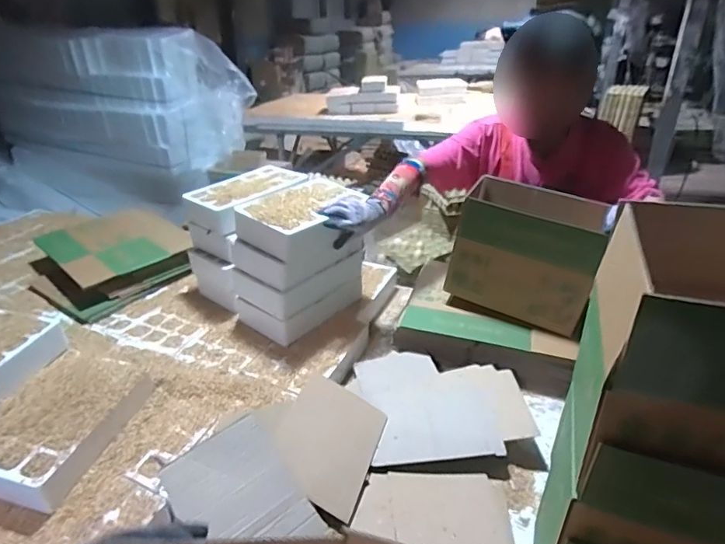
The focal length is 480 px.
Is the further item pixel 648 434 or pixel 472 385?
pixel 472 385

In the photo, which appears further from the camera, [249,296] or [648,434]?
[249,296]

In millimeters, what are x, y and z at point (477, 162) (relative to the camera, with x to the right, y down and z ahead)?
(301, -289, 1294)

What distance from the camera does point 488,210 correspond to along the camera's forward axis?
1.111 meters

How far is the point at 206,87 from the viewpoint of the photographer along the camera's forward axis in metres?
2.615

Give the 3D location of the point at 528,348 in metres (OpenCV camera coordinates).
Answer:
(0.370, 0.173, 1.110)

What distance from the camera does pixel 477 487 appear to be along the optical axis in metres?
0.862

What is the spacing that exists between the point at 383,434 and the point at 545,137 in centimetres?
82.4

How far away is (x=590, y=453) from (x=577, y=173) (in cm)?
97.1

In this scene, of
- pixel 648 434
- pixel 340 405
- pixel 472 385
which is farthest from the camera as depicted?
pixel 472 385

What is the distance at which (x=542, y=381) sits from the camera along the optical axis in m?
1.097

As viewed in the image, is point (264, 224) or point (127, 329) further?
point (127, 329)

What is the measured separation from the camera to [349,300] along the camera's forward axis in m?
1.244

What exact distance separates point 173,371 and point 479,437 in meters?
0.646

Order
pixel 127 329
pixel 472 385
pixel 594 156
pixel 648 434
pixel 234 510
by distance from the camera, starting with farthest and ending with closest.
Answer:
pixel 594 156 → pixel 127 329 → pixel 472 385 → pixel 234 510 → pixel 648 434

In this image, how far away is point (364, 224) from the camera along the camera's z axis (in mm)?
1119

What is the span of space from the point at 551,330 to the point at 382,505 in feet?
1.831

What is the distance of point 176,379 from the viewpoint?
3.235 ft

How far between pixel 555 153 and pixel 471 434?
74.0 centimetres

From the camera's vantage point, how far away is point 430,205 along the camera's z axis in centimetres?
232.3

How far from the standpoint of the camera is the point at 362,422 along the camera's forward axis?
0.927 metres

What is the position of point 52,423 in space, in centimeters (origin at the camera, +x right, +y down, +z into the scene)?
(-53.8, 26.2, 78.3)

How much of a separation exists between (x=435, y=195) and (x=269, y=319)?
55.64 inches
